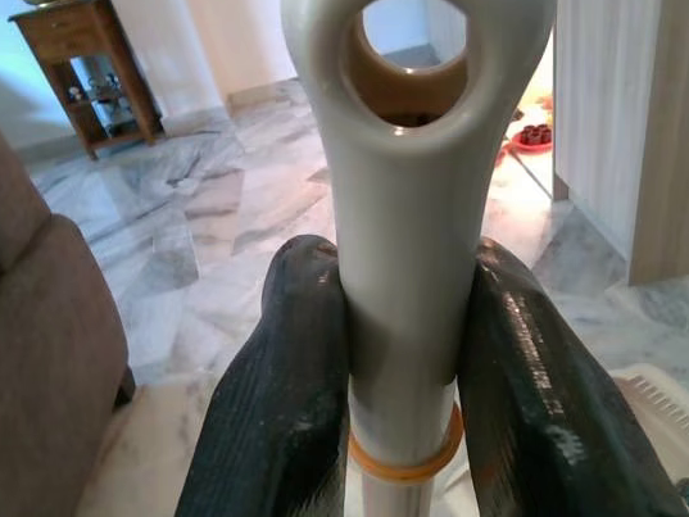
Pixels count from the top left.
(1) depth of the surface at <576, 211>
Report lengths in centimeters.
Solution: about 133.4 cm
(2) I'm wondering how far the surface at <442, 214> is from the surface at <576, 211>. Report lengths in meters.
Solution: about 1.402 m
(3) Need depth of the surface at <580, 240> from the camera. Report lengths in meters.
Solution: about 1.248 m
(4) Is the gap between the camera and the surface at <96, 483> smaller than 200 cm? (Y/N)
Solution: Y
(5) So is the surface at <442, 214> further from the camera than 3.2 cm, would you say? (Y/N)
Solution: Y
